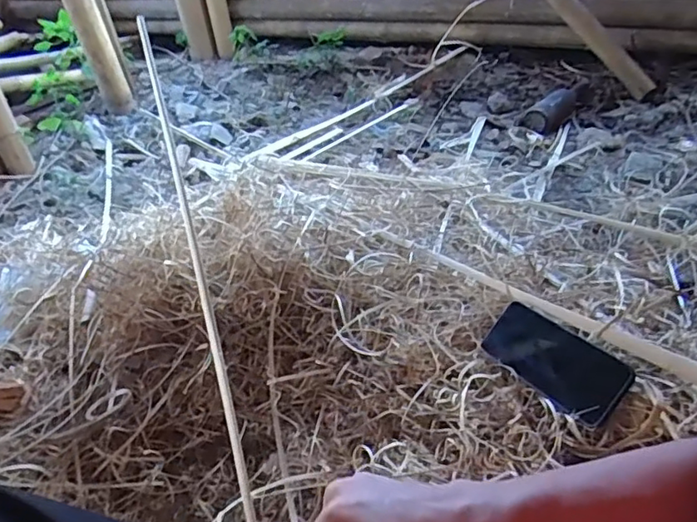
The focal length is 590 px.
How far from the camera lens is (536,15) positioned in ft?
6.075

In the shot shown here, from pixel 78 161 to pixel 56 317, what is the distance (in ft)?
2.672

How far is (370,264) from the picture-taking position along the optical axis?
2.831 ft

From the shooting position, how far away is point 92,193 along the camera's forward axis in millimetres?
1454

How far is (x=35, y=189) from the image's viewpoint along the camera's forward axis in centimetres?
151.3

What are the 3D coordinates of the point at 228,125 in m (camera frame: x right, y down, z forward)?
(-0.366, -0.414, 1.787)

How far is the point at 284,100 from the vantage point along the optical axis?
72.80 inches

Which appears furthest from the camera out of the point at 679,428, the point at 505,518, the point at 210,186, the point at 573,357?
the point at 210,186

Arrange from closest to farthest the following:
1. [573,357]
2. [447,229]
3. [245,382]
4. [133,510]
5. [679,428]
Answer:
[679,428] → [573,357] → [133,510] → [245,382] → [447,229]

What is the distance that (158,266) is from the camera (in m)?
0.870

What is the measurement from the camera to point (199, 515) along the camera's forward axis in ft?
2.516

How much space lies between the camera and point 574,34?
1.838 meters

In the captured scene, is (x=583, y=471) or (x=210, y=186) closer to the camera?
(x=583, y=471)

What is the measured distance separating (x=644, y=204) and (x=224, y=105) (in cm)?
129.2

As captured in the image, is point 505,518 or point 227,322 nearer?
point 505,518

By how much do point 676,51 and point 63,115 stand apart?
1910 millimetres

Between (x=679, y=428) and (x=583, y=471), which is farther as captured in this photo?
(x=679, y=428)

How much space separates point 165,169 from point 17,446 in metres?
0.978

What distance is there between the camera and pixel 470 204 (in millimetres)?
1081

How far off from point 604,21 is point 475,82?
418mm

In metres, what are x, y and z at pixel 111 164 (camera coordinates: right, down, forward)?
(-0.633, -0.259, 1.569)

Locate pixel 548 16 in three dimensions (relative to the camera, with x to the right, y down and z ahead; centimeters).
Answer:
(62.8, -77.0, 184.3)

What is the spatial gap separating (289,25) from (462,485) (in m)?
2.154
